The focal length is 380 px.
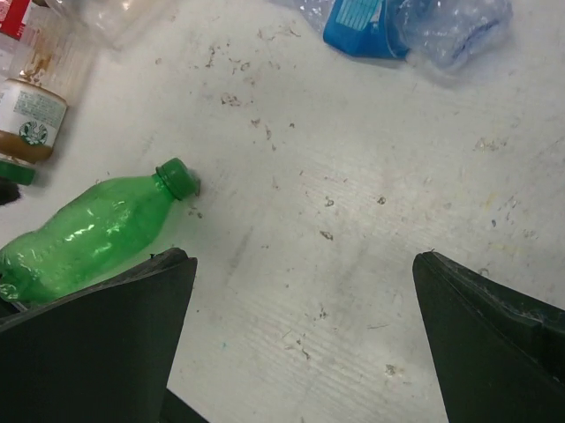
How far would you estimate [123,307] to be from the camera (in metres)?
0.098

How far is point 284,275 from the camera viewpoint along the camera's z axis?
27.5cm

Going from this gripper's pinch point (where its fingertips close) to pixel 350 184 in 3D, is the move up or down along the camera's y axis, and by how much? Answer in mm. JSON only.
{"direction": "up", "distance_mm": 37}

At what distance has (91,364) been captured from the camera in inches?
3.32

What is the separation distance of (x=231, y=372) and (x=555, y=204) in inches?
9.43

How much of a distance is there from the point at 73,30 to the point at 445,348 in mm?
450

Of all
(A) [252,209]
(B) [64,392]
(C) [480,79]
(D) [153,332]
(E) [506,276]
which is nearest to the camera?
(B) [64,392]

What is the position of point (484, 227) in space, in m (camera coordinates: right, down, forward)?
(0.125, 0.010, 0.228)

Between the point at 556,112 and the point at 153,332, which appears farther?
the point at 556,112

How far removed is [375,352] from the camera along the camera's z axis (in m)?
0.239

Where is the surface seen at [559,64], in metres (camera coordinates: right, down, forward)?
(0.177, -0.094, 0.229)

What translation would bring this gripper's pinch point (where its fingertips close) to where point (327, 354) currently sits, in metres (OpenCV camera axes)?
(0.022, 0.077, 0.102)

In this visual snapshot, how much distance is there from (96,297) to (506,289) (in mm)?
104

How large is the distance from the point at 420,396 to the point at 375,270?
80 mm

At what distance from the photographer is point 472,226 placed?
0.757 ft

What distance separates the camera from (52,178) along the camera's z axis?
1.313 ft

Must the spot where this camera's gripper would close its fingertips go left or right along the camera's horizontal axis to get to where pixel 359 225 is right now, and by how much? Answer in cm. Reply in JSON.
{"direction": "right", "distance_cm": 4.5}

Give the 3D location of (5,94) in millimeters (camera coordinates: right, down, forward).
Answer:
(-254, -108, 369)

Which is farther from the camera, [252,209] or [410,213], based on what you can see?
[252,209]

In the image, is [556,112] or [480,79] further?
[480,79]

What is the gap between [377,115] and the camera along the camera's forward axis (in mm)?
272

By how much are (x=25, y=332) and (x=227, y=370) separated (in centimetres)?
22.7

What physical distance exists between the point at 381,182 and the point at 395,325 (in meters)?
0.095

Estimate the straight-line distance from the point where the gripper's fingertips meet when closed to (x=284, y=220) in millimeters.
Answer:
136

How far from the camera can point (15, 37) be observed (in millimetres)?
392

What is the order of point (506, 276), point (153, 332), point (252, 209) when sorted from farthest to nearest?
point (252, 209)
point (506, 276)
point (153, 332)

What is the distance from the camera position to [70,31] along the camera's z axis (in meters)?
0.399
